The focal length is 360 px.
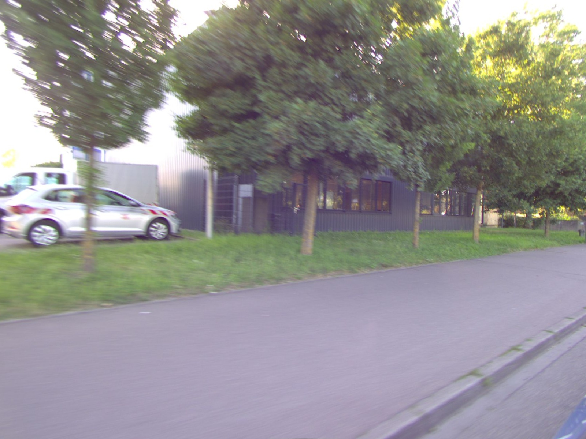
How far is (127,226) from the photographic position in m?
9.61

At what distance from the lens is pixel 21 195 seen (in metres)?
8.51

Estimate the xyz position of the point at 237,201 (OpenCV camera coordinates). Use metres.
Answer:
(-1.67, -0.52, 10.95)

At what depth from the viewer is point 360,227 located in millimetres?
17936

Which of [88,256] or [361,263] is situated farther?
[361,263]

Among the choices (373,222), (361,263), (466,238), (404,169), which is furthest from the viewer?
(373,222)

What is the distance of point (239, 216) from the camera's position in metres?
12.5

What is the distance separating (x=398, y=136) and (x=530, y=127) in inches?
306

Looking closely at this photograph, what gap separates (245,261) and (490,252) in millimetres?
9668

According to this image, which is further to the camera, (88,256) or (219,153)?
(88,256)

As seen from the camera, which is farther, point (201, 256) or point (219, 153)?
point (201, 256)

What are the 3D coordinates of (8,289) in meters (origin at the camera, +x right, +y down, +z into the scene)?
(-3.71, 0.88, 4.89)

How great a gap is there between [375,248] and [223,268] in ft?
17.8

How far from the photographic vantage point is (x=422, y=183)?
10.4m

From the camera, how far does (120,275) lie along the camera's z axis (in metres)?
5.78

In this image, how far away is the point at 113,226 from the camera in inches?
370

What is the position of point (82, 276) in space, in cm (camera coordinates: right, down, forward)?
(-314, 82, 556)

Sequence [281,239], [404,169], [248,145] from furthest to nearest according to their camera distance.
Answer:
1. [281,239]
2. [404,169]
3. [248,145]

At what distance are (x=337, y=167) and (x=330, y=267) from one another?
2.31 metres

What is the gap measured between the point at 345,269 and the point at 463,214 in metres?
19.8

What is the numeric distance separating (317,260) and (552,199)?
16.3 meters

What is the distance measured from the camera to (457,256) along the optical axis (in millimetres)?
10970

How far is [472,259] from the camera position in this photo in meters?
10.8
